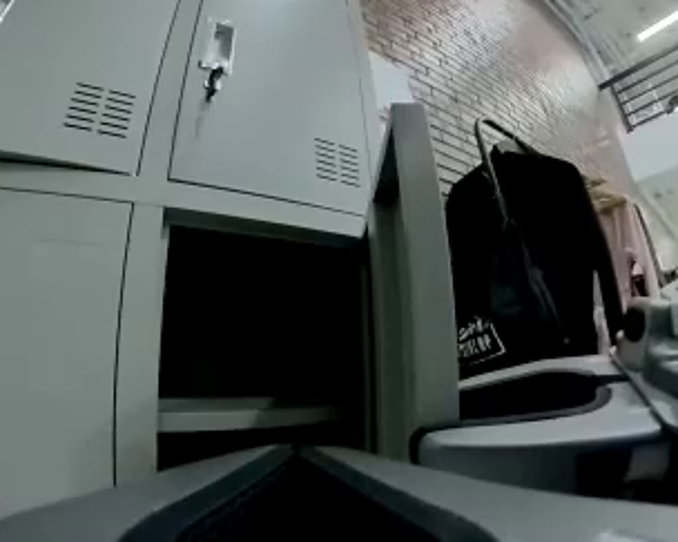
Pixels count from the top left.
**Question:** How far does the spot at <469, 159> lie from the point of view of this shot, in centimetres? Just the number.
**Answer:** 134.2

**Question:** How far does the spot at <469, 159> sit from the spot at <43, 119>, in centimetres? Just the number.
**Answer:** 141.0

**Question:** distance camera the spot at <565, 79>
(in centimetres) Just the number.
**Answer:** 261.4

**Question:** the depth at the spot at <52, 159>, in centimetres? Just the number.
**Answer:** 24.4

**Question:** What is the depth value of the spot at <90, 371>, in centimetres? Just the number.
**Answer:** 23.4

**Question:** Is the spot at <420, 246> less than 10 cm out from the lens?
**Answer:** no

